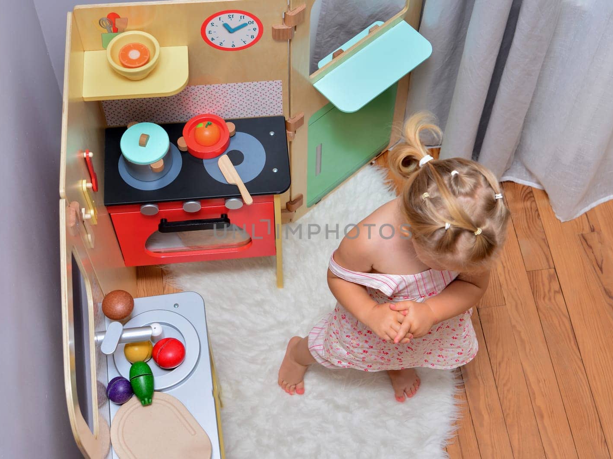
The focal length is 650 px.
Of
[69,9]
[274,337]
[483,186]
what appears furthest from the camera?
[274,337]

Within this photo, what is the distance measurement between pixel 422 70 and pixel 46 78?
0.86 m

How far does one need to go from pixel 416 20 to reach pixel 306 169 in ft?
1.44

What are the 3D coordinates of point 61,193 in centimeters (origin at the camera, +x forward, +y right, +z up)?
(92, -34, 5)

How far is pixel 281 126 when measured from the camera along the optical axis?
4.77 ft

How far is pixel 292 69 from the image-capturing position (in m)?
1.37

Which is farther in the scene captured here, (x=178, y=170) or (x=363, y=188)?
(x=363, y=188)

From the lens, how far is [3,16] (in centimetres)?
103

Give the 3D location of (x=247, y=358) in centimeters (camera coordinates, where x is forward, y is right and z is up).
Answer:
(154, -14, -31)

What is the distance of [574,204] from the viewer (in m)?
1.73

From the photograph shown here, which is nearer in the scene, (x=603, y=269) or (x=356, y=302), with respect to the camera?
(x=356, y=302)

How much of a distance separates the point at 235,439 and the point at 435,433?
17.6 inches

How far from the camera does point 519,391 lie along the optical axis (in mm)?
1528

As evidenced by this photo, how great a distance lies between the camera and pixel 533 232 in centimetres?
175

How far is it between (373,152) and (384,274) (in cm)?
77

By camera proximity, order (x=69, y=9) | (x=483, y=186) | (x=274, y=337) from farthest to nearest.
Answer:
(x=274, y=337) > (x=69, y=9) > (x=483, y=186)

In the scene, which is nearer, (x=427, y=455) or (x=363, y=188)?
(x=427, y=455)

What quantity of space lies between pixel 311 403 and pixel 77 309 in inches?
29.5

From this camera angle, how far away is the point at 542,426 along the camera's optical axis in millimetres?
1486

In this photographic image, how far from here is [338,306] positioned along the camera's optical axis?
129cm

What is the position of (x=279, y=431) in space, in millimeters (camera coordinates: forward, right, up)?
(1461, -60, -452)

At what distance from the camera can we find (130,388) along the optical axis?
103 cm

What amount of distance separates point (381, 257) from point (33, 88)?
0.68m
